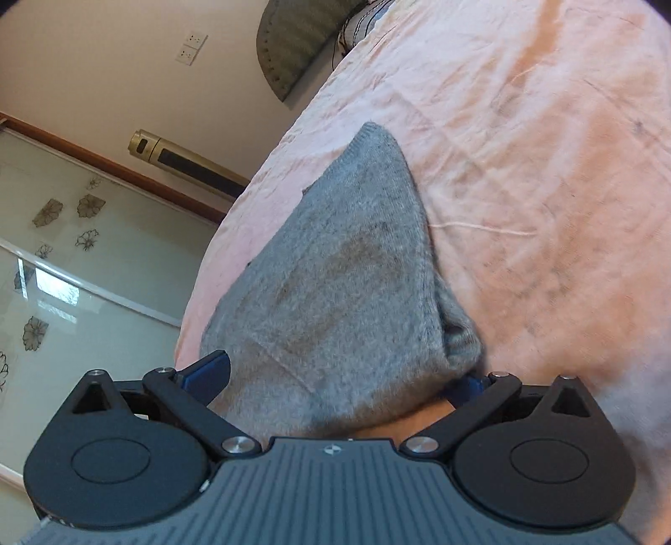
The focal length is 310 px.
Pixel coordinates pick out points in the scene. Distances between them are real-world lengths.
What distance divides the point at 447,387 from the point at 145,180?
178.6cm

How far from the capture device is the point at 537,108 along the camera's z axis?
0.125 m

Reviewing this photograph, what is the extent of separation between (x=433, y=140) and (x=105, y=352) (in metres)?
1.103

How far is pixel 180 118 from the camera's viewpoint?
4.066ft

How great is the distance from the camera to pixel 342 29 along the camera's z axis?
0.977 meters

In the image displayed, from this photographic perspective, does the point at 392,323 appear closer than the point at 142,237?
Yes

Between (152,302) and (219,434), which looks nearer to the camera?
(219,434)

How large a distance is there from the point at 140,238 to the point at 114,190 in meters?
0.376

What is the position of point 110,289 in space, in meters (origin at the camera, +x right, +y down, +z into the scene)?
(-0.860, 0.032, 1.000)

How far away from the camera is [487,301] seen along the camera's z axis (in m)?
0.127

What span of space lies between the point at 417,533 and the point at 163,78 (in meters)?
1.658

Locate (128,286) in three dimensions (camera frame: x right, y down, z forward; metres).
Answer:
(-0.819, 0.018, 1.072)

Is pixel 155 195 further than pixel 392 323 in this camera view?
Yes

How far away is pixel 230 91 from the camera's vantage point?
1.193 metres

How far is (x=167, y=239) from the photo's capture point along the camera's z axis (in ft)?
4.529

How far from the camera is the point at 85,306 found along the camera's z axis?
86.7cm

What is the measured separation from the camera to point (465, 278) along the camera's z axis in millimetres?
143

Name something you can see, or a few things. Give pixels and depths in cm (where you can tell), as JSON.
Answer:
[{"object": "glass door", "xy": [63, 273]}, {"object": "sheet", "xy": [545, 168], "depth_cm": 11.6}, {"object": "sweater", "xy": [344, 273], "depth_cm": 21.6}]
